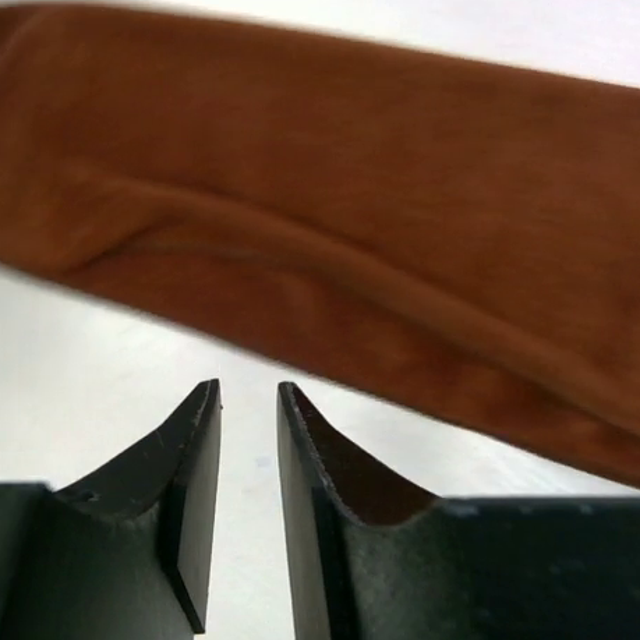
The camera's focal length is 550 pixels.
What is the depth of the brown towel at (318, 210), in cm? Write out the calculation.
Actual size ≈ 14.8 cm
Opposite edges: (290, 363), (351, 40)
Apparent size = √((351 - 290)² + (363 - 40)²) = 329 px
Distance from the camera = focal length × actual size / apparent size = 550 × 14.8 / 329 = 24.7 cm
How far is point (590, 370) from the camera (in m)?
0.230
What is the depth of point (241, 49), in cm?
25.0
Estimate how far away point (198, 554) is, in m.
0.105
